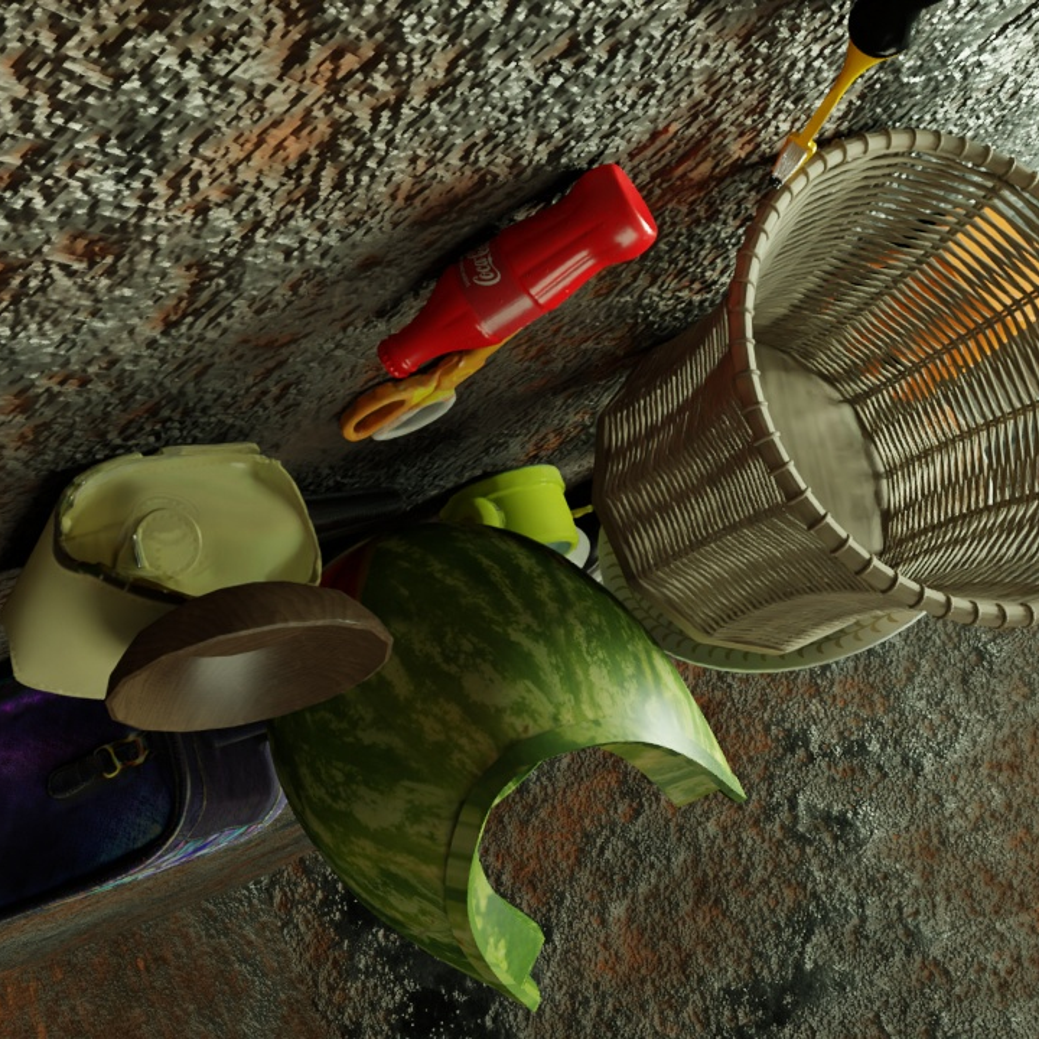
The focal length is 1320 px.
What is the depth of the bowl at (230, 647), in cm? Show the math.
Edge pixels: (105, 701), (388, 630)
Real size ≈ 12.0 cm
Size in pixels = sqrt((388 - 105)^2 + (701 - 630)^2) = 292 px
Distance from the camera = focal length * real size / size in pixels = 1320 * 12.0 / 292 = 54.2 cm
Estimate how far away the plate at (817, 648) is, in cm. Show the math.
Edge pixels: (594, 488), (924, 614)
Real size ≈ 22.0 cm
Size in pixels = sqrt((924 - 594)^2 + (614 - 488)^2) = 353 px
Distance from the camera = focal length * real size / size in pixels = 1320 * 22.0 / 353 = 82.3 cm
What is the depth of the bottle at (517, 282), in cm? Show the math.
Edge pixels: (379, 361), (642, 196)
Real size ≈ 12.1 cm
Size in pixels = sqrt((642 - 379)^2 + (361 - 196)^2) = 310 px
Distance from the camera = focal length * real size / size in pixels = 1320 * 12.1 / 310 = 51.5 cm
